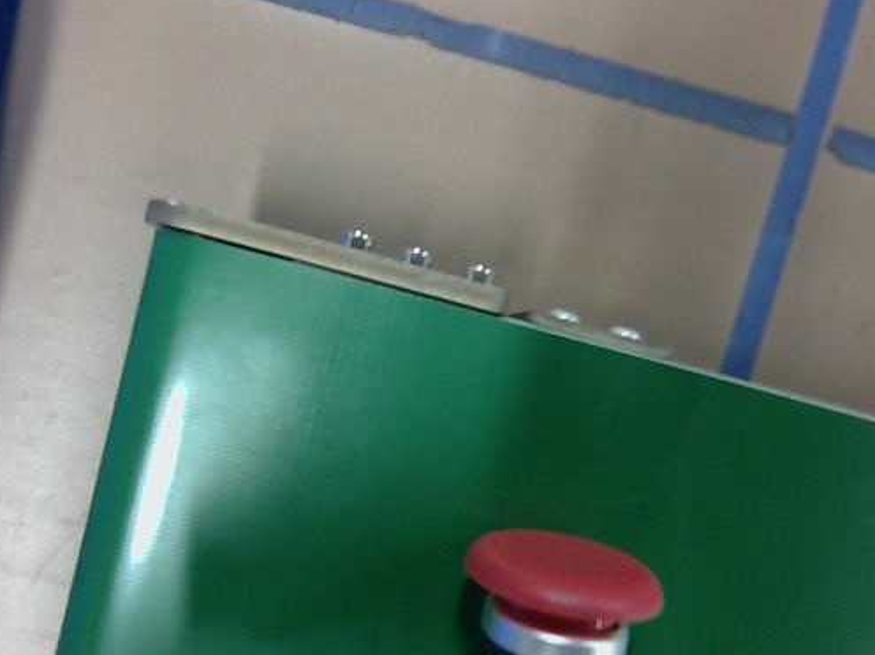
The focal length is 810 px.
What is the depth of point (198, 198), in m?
0.243
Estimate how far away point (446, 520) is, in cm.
18.1
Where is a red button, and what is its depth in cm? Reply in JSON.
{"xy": [550, 573], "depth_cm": 16.8}
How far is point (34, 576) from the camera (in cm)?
25.4
